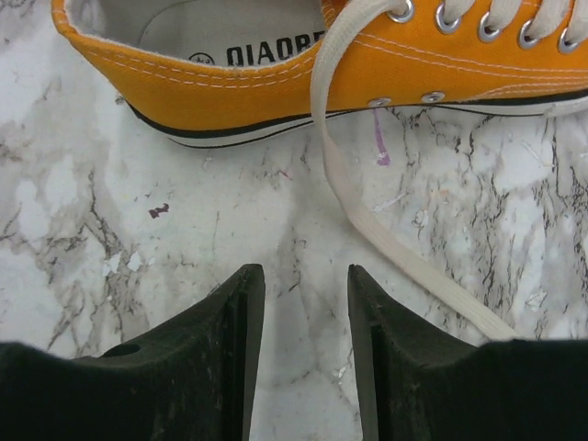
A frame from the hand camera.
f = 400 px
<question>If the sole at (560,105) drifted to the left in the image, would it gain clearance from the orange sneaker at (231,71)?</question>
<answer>no</answer>
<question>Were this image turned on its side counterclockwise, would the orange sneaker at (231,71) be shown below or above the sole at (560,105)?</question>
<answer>below</answer>
